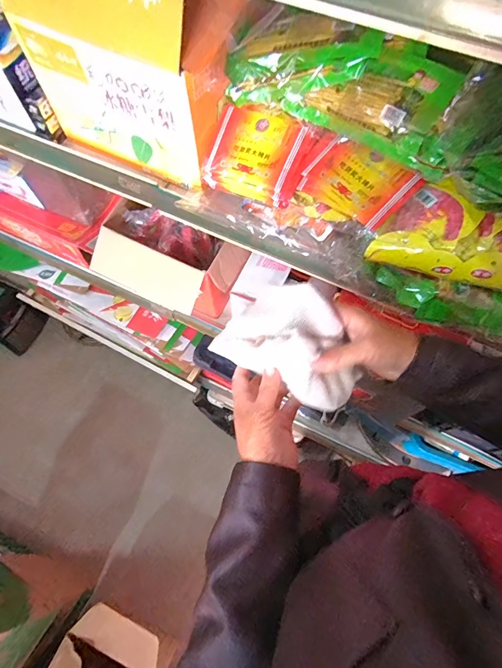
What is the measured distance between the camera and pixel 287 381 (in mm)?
377

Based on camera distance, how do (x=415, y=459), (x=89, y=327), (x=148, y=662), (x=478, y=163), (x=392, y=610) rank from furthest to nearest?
1. (x=89, y=327)
2. (x=415, y=459)
3. (x=148, y=662)
4. (x=478, y=163)
5. (x=392, y=610)

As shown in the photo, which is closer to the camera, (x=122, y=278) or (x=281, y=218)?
(x=281, y=218)

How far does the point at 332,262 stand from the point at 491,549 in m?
0.45

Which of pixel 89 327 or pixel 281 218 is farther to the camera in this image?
pixel 89 327

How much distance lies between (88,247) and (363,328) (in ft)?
2.52

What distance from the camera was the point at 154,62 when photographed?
48.1 cm

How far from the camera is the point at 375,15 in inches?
12.29

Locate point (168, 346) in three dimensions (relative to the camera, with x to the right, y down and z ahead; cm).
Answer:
(-23.3, 3.7, 105.7)

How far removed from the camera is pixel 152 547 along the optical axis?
42.83 inches

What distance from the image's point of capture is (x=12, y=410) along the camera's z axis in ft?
3.98

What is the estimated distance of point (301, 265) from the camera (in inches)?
24.75

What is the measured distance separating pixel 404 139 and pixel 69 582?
47.61 inches

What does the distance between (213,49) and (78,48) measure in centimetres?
18.5

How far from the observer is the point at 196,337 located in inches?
42.36

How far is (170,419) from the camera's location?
1.29 meters

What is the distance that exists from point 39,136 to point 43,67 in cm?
14.0

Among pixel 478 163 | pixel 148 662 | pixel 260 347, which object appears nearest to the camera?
pixel 260 347

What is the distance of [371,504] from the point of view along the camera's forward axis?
35.4cm

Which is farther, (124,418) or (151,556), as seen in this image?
(124,418)

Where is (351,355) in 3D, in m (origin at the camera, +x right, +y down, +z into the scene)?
(0.094, 0.020, 0.346)

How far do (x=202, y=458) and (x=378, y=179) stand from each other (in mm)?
933

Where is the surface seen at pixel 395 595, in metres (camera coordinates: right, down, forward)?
(0.081, 0.147, 0.209)
